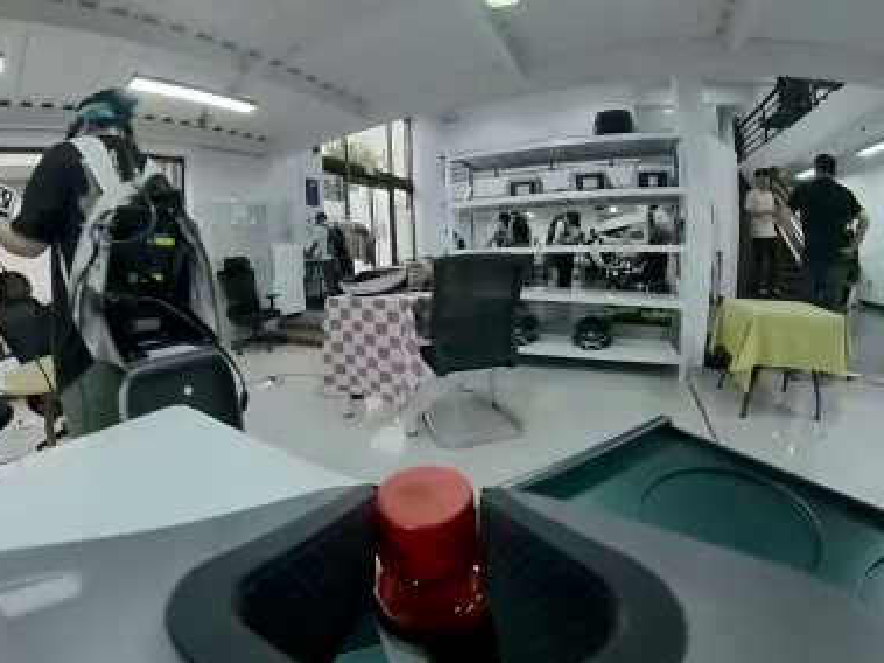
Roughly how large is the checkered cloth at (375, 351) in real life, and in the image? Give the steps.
Physical size: about 59.1 cm
Edges: (375, 297), (375, 398)
Apparent size = 398 - 297 = 101 px
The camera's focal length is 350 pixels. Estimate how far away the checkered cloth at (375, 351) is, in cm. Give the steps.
Distance from the camera = focal length * physical size / apparent size = 350 * 59.1 / 101 = 204.8 cm
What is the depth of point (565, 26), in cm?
231.4
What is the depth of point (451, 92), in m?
3.347
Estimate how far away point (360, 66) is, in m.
2.954
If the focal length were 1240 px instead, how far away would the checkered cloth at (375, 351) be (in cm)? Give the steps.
Distance from the camera = focal length * physical size / apparent size = 1240 * 59.1 / 101 = 725.6 cm
